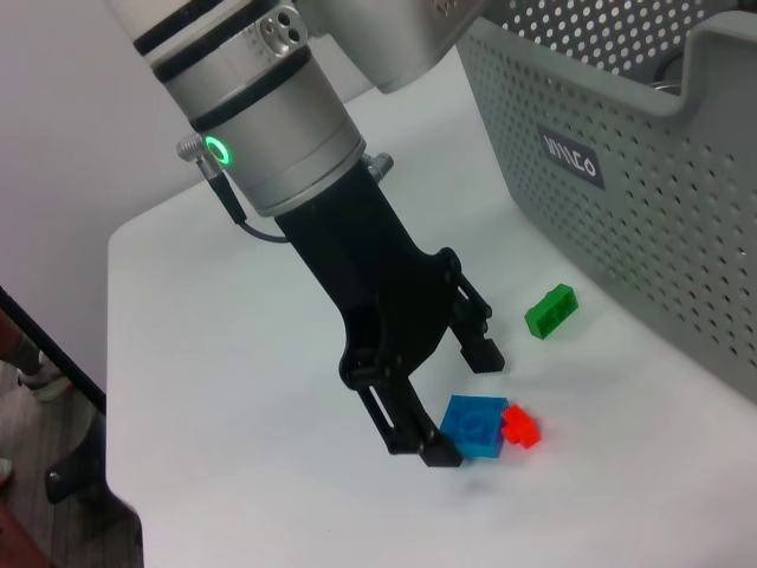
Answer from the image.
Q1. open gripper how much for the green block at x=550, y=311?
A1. 1.8cm

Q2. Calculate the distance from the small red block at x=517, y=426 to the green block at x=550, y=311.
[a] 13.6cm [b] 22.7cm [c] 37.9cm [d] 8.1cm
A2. [d] 8.1cm

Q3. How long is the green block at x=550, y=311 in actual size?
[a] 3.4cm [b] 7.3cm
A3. [a] 3.4cm

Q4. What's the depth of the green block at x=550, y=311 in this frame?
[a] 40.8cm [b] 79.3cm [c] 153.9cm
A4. [a] 40.8cm

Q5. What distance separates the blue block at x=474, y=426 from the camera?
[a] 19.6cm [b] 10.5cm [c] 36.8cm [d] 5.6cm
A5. [c] 36.8cm

